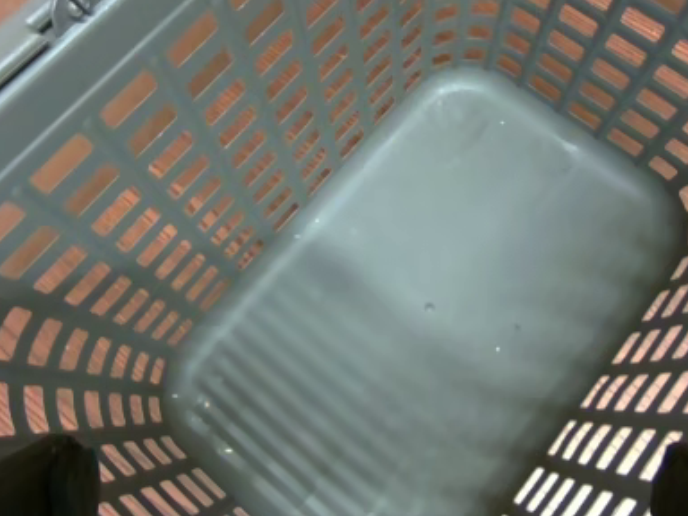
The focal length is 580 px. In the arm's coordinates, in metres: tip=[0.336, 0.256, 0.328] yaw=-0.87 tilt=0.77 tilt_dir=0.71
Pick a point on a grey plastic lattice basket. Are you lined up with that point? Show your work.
Grey plastic lattice basket: at (61, 208)
Spot straight below the gripper: (366, 454)
Gap right in the image ≈ -0.123 m
Gap up in the image ≈ 0.095 m
Image right, in the arm's axes = (cos(yaw), sin(yaw)) = (cos(-0.87), sin(-0.87)) = (0.645, -0.764)
Image up, in the arm's axes = (-sin(yaw), cos(yaw)) = (0.764, 0.645)
Move = gap right × image right + gap up × image up = -0.123 × (0.645, -0.764) + 0.095 × (0.764, 0.645) = (-0.007, 0.155) m
Goal = tip + move = (0.336, 0.256) + (-0.007, 0.155) = (0.329, 0.411) m
Length of the move = √((-0.007)² + 0.155²) = 0.155 m
Lined up (within 0.02 m)? 0.155 ≥ 0.02, so no
